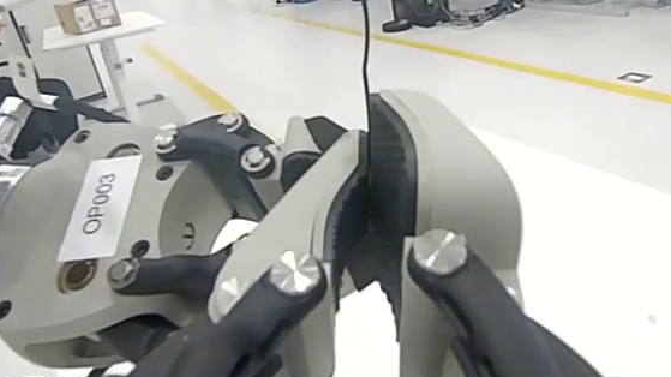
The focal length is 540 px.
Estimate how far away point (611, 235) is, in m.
0.528
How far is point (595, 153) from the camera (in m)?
2.100
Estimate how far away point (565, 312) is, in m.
0.445
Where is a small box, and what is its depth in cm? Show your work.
Pixel: (90, 16)
Edges: (58, 21), (116, 11)
Apparent span = √((116 - 58)² + (21 - 11)²) = 59 px
Real span ≈ 29.4 cm
Depth = focal length · real span / apparent span = 540 · 29.4 / 59 = 269.1 cm
